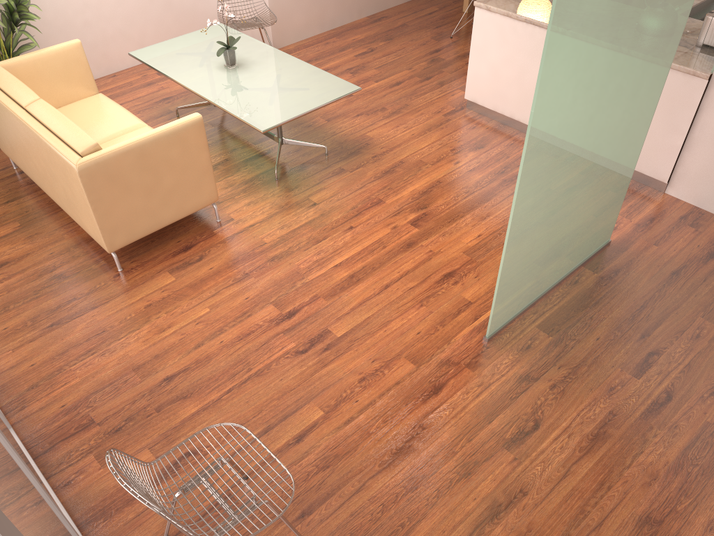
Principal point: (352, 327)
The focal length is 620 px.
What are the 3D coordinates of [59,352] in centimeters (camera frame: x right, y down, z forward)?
(-170, 14, 357)

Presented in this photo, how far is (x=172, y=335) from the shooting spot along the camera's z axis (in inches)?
144

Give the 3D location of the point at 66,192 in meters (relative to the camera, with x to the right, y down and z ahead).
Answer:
(-1.83, -0.86, 3.93)

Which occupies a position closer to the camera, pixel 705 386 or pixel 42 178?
pixel 705 386

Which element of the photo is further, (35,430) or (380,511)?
(35,430)

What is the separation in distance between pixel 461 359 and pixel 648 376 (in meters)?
1.02

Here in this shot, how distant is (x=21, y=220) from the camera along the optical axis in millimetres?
4491

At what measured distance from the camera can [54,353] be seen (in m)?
3.57

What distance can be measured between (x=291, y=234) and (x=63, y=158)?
58.6 inches

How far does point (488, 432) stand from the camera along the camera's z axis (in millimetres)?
3139

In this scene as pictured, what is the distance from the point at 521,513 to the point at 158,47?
15.4ft

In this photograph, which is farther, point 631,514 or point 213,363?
point 213,363

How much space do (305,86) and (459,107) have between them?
5.28ft

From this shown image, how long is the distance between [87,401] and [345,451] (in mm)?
1434

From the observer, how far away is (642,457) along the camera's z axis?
9.91 ft

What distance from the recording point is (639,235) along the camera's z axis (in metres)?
4.23

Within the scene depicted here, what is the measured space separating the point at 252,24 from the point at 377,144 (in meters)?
1.93

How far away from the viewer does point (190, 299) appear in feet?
12.7

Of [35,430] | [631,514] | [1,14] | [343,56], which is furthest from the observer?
[343,56]

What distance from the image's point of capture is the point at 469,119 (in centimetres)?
541

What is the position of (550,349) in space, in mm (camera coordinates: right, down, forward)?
(1133, 123, 3523)

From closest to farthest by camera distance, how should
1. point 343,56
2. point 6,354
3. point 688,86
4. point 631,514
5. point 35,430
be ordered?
1. point 631,514
2. point 35,430
3. point 6,354
4. point 688,86
5. point 343,56

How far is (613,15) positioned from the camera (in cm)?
260
